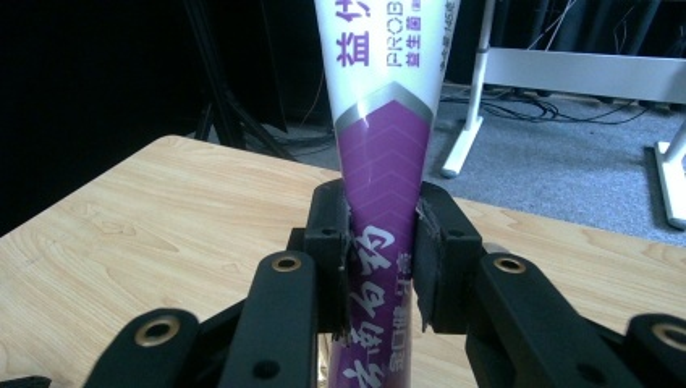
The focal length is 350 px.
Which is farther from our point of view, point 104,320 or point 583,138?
point 583,138

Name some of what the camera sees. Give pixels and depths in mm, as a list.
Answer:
- tube (387, 146): 82 mm

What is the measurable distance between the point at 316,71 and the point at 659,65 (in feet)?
4.12

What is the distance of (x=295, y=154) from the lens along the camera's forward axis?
64.39 inches

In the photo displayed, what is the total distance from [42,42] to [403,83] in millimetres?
1162

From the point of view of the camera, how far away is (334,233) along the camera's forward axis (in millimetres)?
76

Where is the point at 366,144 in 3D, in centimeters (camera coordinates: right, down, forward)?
(0.6, -1.1, 8.3)

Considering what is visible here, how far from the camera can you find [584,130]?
1.60 m

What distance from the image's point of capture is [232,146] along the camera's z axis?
62.02 inches

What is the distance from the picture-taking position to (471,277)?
0.08 meters

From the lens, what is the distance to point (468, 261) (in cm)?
7.5

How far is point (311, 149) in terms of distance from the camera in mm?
1665

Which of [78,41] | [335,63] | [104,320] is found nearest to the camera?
[335,63]

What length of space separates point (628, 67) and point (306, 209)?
1.45 m

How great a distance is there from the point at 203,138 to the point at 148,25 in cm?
46.7

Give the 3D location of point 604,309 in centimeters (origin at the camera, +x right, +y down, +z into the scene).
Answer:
(22.6, 10.0, 30.1)

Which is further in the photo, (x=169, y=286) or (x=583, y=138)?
(x=583, y=138)

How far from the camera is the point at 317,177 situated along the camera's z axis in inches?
18.87
